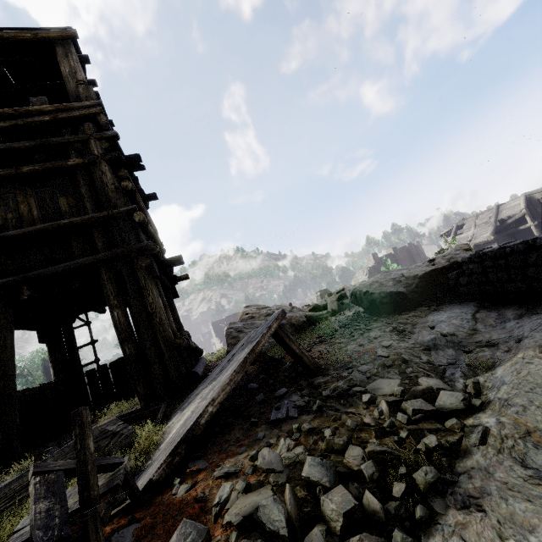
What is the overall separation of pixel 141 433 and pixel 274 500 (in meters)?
2.00

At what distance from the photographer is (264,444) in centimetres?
204

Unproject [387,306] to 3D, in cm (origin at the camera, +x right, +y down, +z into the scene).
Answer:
(235, 71, 548)

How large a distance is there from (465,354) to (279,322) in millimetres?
2113

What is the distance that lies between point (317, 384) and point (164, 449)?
1.54m

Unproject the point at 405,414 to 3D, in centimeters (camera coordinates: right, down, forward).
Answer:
(106, 113, 214)

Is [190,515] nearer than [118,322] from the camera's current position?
Yes

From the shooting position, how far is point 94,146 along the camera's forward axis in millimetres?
5785

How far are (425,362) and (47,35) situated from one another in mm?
10270

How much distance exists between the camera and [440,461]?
1.48 m

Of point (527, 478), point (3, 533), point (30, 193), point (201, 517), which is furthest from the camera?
point (30, 193)

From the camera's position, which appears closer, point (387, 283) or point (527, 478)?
point (527, 478)

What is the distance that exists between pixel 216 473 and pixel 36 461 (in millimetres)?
3896

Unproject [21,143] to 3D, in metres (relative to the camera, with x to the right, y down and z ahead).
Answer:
(-5.01, -2.56, 5.44)

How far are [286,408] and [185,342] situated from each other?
3.20 m

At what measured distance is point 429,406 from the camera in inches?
81.8

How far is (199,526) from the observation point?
1.21 m

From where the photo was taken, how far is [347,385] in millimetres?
2783

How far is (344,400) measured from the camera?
2518mm

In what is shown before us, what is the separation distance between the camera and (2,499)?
2.03m

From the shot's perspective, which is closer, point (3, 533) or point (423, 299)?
point (3, 533)

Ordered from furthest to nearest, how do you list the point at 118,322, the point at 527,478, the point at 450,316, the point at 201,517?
the point at 118,322
the point at 450,316
the point at 201,517
the point at 527,478

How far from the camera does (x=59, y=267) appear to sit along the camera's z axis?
16.4ft
